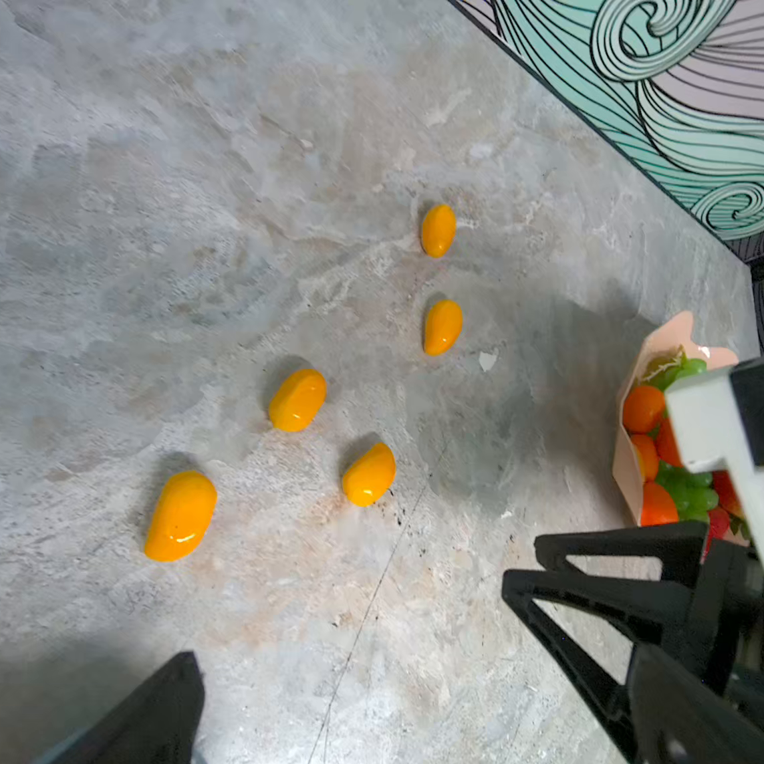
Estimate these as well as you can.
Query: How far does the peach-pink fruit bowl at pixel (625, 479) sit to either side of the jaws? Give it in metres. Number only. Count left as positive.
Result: -0.166
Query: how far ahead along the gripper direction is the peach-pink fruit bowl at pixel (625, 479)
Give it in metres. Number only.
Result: 0.234
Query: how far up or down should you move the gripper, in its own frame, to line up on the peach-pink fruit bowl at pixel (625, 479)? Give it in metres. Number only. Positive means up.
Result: -0.121
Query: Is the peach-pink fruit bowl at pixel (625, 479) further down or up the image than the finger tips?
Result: up
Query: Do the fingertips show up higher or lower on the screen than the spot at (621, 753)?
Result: higher
